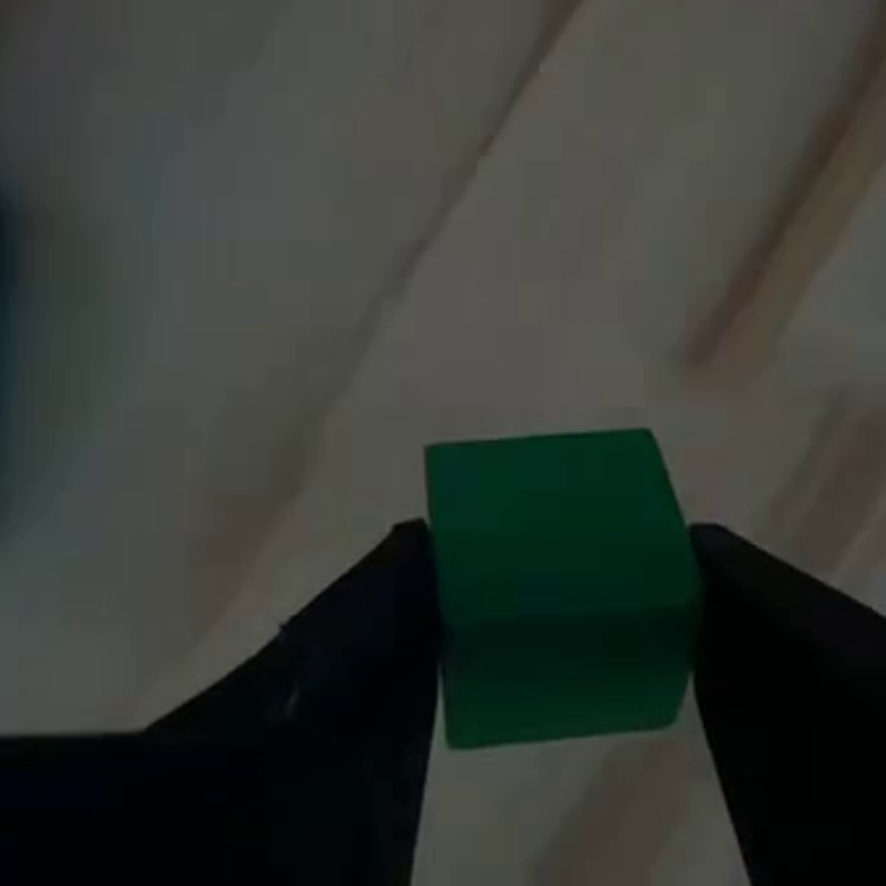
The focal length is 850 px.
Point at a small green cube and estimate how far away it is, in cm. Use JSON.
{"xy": [551, 582], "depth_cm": 9.4}
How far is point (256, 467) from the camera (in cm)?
22.4
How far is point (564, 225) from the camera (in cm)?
22.7
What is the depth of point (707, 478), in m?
0.227
